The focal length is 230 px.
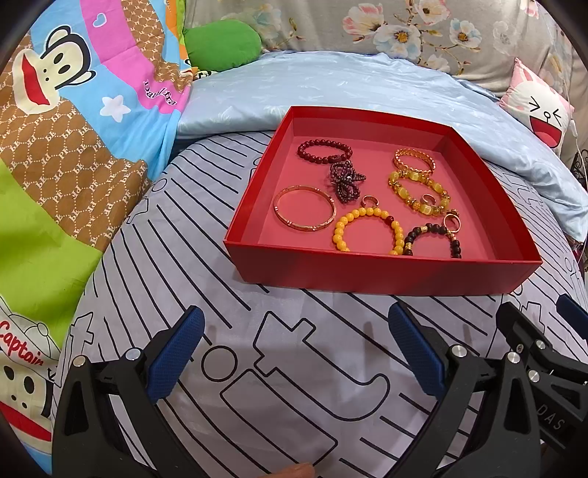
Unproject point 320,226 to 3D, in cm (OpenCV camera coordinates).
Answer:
(2.2, -1.1, 19.1)

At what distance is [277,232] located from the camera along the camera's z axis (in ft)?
0.631

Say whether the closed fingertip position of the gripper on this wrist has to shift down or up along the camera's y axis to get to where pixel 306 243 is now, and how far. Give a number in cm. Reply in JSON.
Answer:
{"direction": "up", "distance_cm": 3.1}

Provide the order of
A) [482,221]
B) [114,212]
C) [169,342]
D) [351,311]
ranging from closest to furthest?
[169,342]
[351,311]
[482,221]
[114,212]

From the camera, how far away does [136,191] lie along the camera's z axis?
0.843 feet

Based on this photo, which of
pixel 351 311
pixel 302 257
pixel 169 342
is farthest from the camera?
pixel 351 311

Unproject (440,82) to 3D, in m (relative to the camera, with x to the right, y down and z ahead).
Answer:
(0.548, -0.587, 0.561)

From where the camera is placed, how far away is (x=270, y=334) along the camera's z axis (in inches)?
5.49

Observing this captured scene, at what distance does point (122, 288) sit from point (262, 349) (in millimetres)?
143

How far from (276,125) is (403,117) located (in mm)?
182

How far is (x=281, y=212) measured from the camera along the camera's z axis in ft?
0.680

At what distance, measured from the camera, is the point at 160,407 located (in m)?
0.102

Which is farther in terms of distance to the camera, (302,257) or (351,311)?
(351,311)

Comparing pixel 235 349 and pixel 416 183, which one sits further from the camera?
pixel 416 183

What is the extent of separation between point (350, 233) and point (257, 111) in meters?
0.235

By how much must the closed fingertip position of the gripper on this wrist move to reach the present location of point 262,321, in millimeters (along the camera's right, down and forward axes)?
(-21, 22, 15)

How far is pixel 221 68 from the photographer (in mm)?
639

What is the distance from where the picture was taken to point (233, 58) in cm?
63.5

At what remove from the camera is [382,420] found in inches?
3.80

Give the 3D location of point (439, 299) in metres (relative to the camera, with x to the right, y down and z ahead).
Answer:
(0.111, 0.046, 0.142)

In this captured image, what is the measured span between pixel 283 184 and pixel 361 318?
156 millimetres

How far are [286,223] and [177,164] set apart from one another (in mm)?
205

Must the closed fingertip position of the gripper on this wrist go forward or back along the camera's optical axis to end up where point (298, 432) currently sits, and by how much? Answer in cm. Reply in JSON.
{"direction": "back", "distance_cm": 3.3}

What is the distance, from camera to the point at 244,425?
0.100 metres

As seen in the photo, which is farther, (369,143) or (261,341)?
(369,143)

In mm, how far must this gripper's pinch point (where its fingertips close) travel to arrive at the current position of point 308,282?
22

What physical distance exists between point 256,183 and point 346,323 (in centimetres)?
12.2
